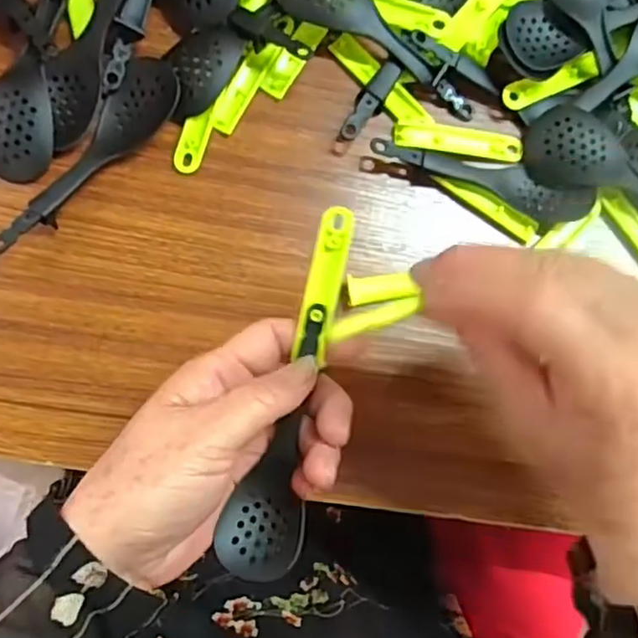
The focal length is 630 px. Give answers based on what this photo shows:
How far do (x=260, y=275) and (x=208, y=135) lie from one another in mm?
82

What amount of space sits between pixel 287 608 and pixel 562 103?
339 millimetres

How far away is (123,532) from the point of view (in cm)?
24.3

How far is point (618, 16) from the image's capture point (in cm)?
36.7

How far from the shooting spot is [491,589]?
0.409 metres

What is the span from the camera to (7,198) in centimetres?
34.3

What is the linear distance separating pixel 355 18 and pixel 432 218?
116 millimetres

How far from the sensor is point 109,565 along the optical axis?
24.5 cm

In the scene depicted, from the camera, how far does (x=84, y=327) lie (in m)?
0.339

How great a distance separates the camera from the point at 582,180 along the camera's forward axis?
36.2cm

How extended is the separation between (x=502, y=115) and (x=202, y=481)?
0.907 ft

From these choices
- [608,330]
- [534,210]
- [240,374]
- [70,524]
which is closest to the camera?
[608,330]

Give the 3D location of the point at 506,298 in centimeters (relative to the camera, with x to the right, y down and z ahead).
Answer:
(6.4, -0.7, 21.5)

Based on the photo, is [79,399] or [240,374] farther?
[79,399]

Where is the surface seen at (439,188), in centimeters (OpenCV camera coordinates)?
(6.9, -7.4, 36.5)

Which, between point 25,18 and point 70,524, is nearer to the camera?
point 70,524

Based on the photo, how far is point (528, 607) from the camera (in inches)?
16.07

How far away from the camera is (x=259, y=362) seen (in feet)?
0.969

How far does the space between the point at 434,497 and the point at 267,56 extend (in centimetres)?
26.3

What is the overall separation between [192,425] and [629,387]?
165mm

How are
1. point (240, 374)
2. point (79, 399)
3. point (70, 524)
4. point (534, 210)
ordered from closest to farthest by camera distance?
point (70, 524)
point (240, 374)
point (79, 399)
point (534, 210)

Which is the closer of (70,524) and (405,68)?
(70,524)

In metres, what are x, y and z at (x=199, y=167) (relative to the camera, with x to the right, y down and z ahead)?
(-0.065, -0.083, 0.354)
